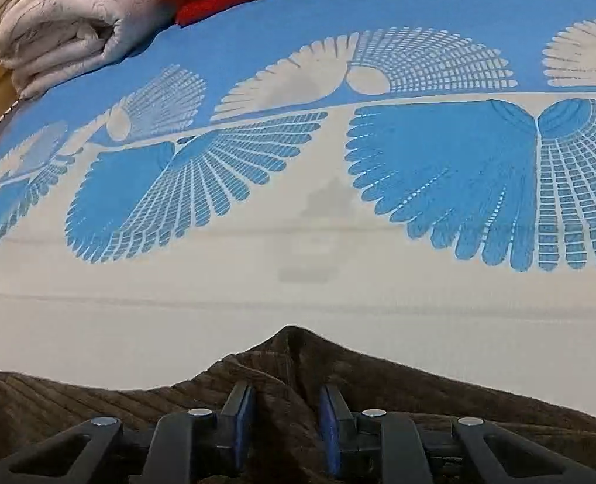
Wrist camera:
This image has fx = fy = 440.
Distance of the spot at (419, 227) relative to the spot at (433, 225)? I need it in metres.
0.007
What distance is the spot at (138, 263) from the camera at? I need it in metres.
0.299
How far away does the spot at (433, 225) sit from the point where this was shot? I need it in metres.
0.223
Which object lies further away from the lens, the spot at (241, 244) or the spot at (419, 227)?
spot at (241, 244)
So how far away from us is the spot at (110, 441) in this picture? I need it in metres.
0.075
